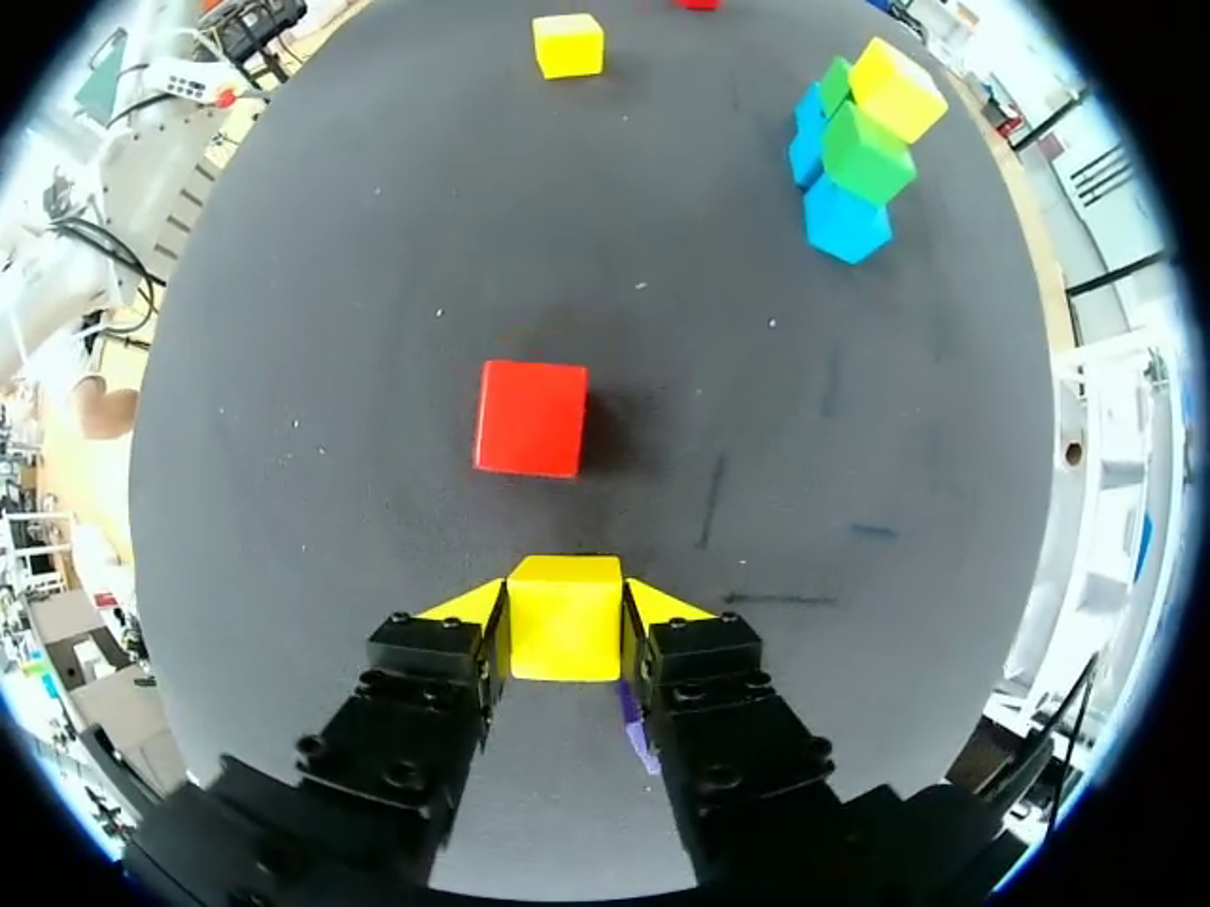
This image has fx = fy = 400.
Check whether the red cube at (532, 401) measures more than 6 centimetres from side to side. no
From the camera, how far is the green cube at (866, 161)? The range from the camera to the green cube at (866, 161) is 9.3 centimetres.
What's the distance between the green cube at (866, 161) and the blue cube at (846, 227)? Going straight from the green cube at (866, 161) to the blue cube at (846, 227) covers 3.5 centimetres.
